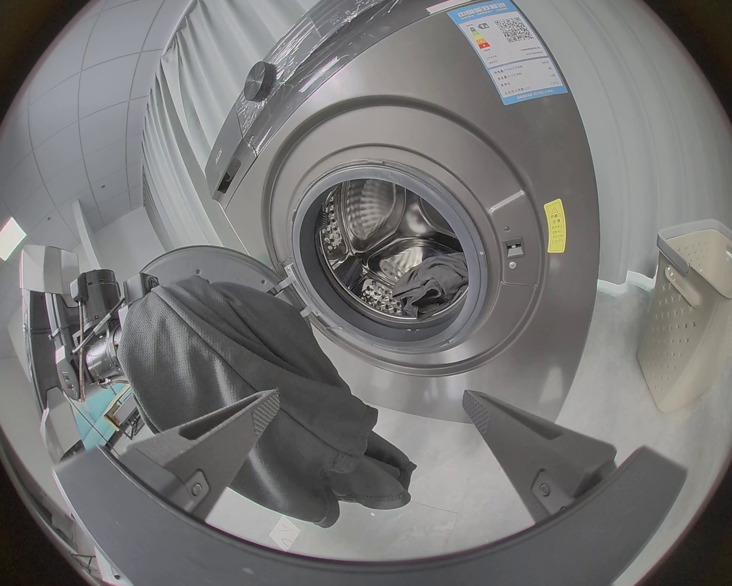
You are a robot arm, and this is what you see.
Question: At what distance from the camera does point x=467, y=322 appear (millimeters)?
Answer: roughly 264 mm

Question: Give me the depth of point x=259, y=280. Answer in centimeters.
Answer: roughly 36.0 cm

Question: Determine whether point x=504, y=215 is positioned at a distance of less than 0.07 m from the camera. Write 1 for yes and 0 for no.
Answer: 0

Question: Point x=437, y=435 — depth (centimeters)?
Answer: roughly 44.6 cm

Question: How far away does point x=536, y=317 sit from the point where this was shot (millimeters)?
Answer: roughly 206 mm

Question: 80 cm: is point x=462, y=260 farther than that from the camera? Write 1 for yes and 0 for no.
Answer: 0

